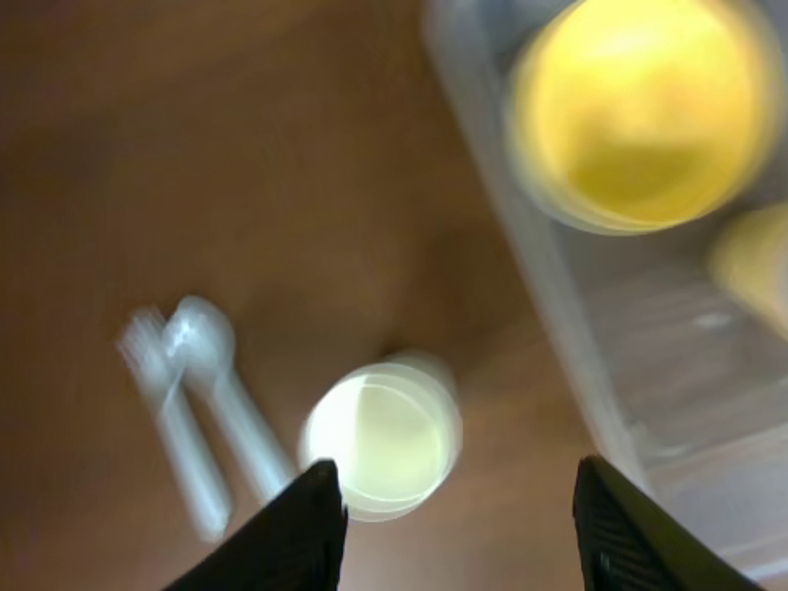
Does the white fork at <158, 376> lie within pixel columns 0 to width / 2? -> yes
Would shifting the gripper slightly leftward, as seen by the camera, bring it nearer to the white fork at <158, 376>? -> yes
